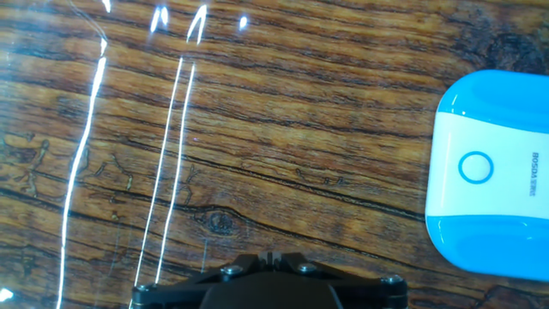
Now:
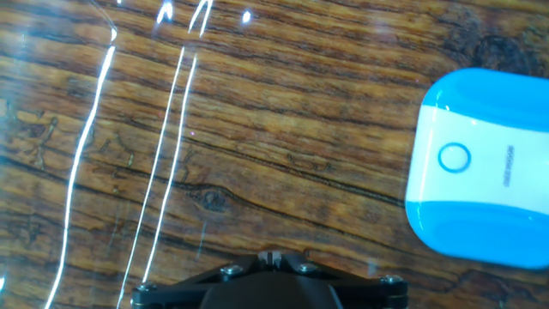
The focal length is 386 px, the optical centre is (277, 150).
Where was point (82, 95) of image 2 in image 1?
[74, 115]
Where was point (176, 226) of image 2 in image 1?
[180, 252]
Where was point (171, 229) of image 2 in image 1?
[175, 256]
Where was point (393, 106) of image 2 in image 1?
[406, 113]
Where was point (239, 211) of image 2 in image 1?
[248, 233]
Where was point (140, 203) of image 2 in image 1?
[141, 229]
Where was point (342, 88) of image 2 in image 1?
[351, 96]
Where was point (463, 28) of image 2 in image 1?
[475, 27]
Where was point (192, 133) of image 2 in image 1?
[194, 151]
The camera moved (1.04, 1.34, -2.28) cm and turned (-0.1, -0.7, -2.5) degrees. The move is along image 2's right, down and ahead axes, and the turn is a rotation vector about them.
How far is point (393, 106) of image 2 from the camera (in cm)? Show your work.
Same point in image 1: (406, 113)
Lens distortion: small
Without the rotation = (406, 113) rotated by (0.1, 0.7, 2.5) degrees = (413, 118)
Shift in x = 413 - 393 = 20 px
Pixels from centre = 413 - 277 = 136 px
Depth = (focal length * move right - pixels from centre * move ahead) / shift = (386 * 1.04 - 136 * (-2.28)) / 20 = (401.44 - (-310.08)) / 20 = 711.52 / 20 = 35.6 cm
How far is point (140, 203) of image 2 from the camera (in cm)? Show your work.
Same point in image 1: (141, 229)
Lens distortion: small
Without the rotation = (141, 229) rotated by (0.1, 0.7, 2.5) degrees = (143, 222)
Shift in y = 222 - 203 = 19 px
Pixels from centre = 222 - 150 = 72 px
Depth = (focal length * move down - pixels from centre * move ahead) / shift = (386 * 1.34 - 72 * (-2.28)) / 19 = (517.24 - (-164.16)) / 19 = 681.4 / 19 = 35.9 cm
